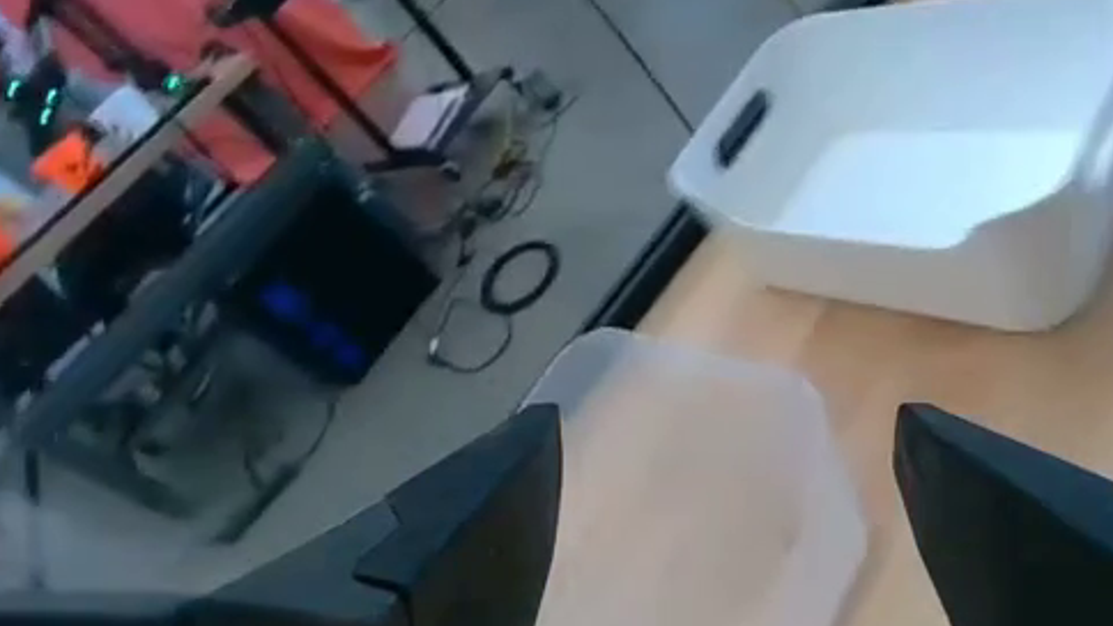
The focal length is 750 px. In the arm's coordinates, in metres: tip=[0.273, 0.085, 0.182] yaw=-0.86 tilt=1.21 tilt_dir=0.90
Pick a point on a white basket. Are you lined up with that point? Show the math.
White basket: pixel (923, 194)
Spot straight below the gripper: below the image
Offset right in the image ≈ 0.054 m
Offset up in the image ≈ 0.271 m
Image right, in the arm's axes = (cos(yaw), sin(yaw)) = (cos(-0.86), sin(-0.86)) = (0.652, -0.758)
Image up, in the arm's axes = (-sin(yaw), cos(yaw)) = (0.758, 0.652)
Move = offset right · image right + offset up · image up = 0.054 · (0.652, -0.758) + 0.271 · (0.758, 0.652) = (0.241, 0.136) m
Target = tip + move = (0.273, 0.085) + (0.241, 0.136) = (0.514, 0.221) m
Length of the move = √(0.241² + 0.136²) = 0.277 m
Lined up (within 0.02 m)? 0.277 ≥ 0.02, so no
